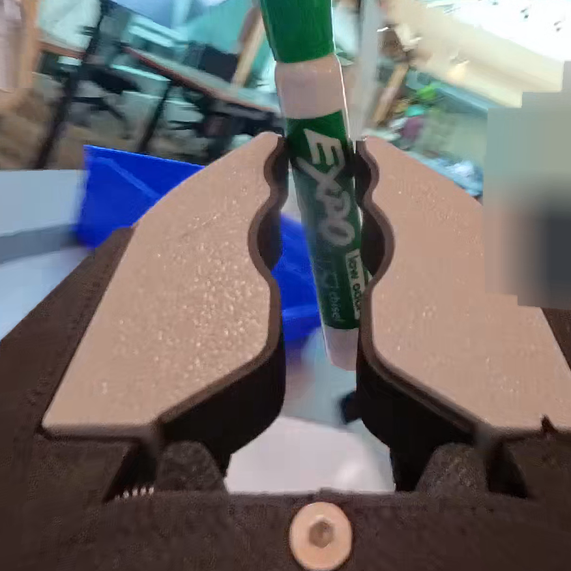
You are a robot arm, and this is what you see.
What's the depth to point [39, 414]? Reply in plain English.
Measured from the camera, point [39, 414] is 7.2 cm away.
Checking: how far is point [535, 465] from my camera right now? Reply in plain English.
The distance between the camera and point [535, 465] comes out to 6.3 cm.
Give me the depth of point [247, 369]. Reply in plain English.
The distance between the camera and point [247, 369] comes out to 7.4 cm.
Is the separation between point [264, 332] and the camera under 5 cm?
No.
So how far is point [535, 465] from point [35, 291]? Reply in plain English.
As the crow flies, point [535, 465] to point [35, 291] is 50.8 cm.
